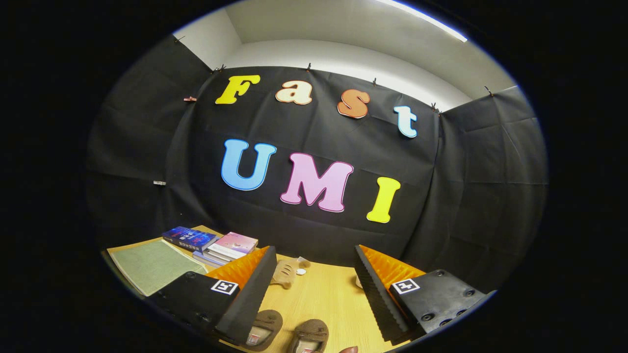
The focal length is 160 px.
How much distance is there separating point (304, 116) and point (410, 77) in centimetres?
115.9

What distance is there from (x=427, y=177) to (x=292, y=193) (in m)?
0.88

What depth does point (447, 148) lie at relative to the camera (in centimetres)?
84.0

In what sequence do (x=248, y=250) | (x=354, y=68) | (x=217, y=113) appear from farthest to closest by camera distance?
1. (x=354, y=68)
2. (x=217, y=113)
3. (x=248, y=250)

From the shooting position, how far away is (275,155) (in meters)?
0.86

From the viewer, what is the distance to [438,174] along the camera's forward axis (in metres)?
0.89

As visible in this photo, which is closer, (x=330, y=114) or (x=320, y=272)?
(x=320, y=272)

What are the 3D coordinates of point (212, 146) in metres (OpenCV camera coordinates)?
(-0.669, -0.266, 0.841)

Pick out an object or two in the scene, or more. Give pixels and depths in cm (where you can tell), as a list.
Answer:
- green mat (152, 264)
- wooden table (324, 299): 44.3 cm

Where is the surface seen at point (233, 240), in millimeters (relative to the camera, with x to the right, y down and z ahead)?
(-396, 309, 633)

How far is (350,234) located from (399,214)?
33.9 centimetres

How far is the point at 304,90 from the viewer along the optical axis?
2.850 ft

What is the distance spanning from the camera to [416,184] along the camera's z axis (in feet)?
2.96

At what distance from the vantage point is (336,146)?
87.0 cm

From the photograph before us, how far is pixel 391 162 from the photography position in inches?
35.07

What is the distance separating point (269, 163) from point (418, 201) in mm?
962

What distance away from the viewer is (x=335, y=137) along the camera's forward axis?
34.25 inches

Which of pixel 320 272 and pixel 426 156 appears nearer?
pixel 320 272
